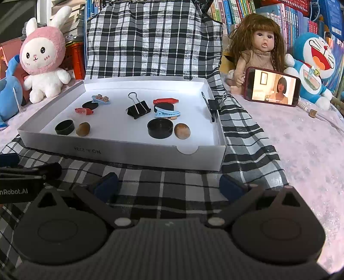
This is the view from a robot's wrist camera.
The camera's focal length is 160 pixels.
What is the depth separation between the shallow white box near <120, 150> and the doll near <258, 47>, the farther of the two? 16.2 cm
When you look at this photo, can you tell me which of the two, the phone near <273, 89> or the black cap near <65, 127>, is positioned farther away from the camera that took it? the phone
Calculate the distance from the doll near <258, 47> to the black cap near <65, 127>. 46.6 cm
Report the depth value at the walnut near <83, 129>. 20.9 cm
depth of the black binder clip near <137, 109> 25.2 cm
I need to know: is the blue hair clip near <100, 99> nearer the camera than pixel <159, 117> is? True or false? false
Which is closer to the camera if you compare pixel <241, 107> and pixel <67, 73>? pixel <241, 107>
